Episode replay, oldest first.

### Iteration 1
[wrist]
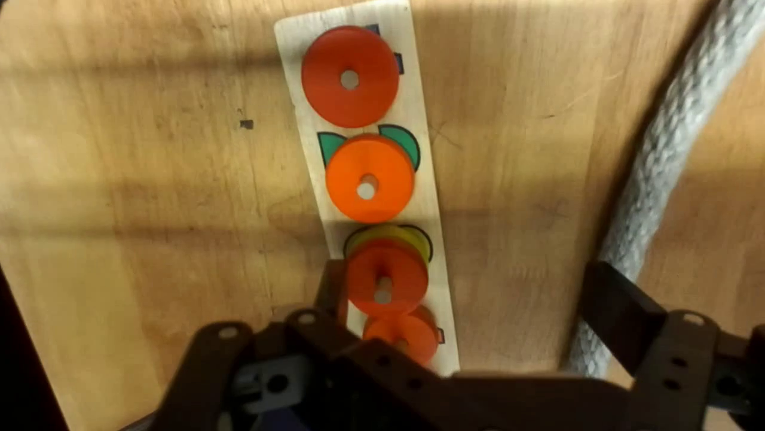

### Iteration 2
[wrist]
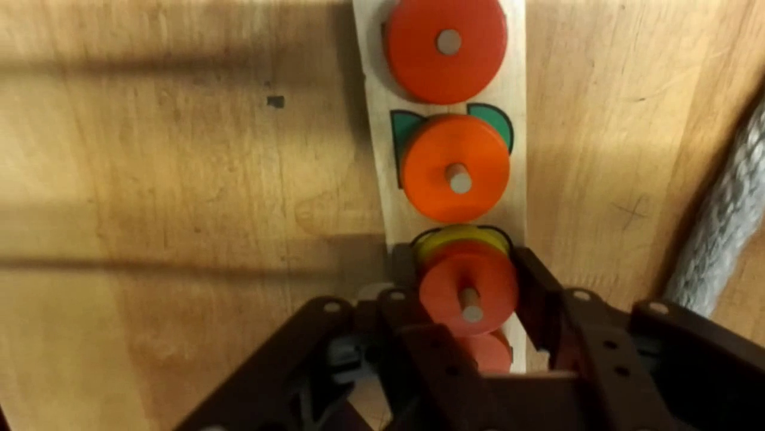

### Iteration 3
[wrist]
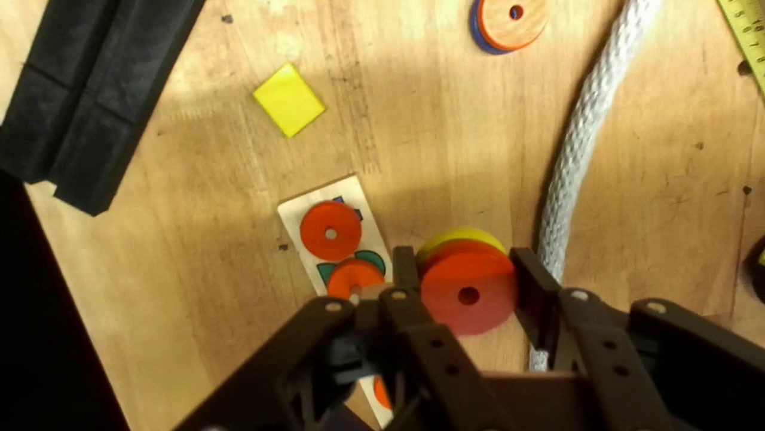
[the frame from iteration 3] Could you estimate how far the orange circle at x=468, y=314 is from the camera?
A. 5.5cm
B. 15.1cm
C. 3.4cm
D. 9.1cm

B

